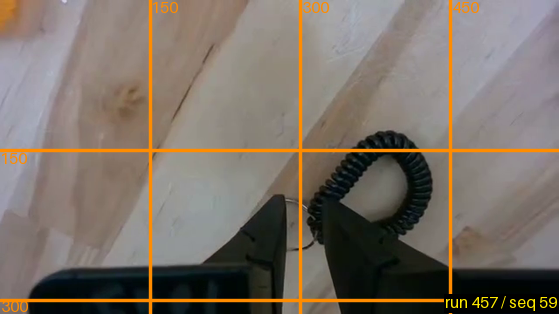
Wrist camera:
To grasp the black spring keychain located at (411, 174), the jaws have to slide right.
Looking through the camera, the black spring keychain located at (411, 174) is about 11.4 centimeters away.
